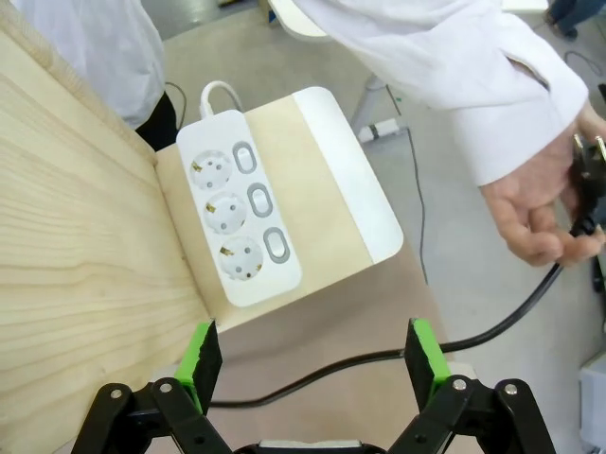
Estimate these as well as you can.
Between the spot at pixel (25,348) and the white power strip seen at (241,222), the nearer to the camera turns out to be the spot at pixel (25,348).
The distance of the spot at pixel (286,18) from the white power strip seen at (241,222) is about 33.7 centimeters.
From the viewpoint of this photo, the spot at pixel (286,18) is 43.2 centimeters away.
